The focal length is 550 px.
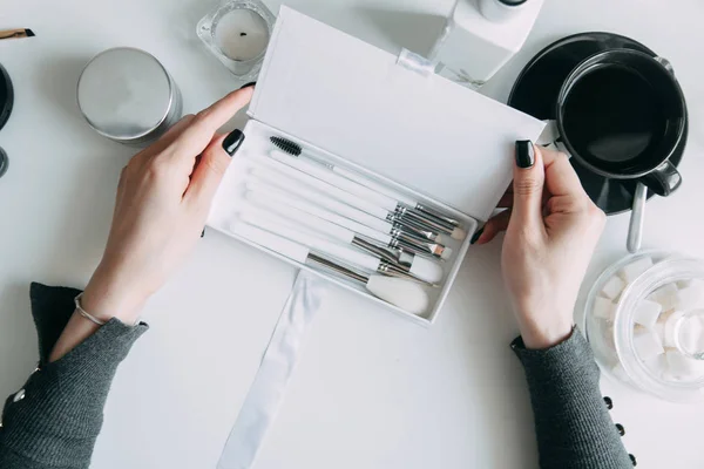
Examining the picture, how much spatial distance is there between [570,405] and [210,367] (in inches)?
13.4

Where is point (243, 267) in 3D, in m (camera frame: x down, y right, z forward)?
(0.03, -0.11, 0.54)

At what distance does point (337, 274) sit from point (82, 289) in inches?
9.8

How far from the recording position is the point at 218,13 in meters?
0.53

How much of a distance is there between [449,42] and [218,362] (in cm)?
36

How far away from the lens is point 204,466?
526 millimetres

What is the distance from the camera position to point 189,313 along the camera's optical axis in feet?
1.77

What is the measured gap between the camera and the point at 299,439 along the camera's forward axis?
0.54m

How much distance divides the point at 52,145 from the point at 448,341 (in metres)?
0.44

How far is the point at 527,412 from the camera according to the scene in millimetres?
551

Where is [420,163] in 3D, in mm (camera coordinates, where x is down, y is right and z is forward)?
(-64, 62, 501)

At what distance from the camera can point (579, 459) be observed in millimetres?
507

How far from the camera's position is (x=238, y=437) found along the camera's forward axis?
0.53 meters

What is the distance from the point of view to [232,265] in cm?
54

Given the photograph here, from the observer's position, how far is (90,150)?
1.79 feet

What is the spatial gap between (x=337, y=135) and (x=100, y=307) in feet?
0.87

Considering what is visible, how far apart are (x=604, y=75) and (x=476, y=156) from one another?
146 mm

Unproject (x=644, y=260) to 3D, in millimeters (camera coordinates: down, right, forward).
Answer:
(26, 292, 550)
